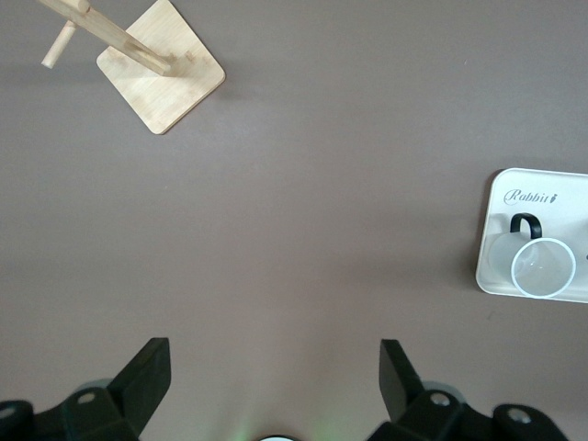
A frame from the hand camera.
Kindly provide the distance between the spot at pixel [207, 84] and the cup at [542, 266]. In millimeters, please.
649 millimeters.
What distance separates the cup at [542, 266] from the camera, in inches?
23.9 inches.
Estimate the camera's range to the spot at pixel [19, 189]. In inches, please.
25.1 inches.
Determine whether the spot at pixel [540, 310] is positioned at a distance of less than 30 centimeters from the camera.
No.
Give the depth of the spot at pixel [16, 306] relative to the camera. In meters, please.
0.673 meters.
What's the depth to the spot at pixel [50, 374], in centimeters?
69.1 centimeters.
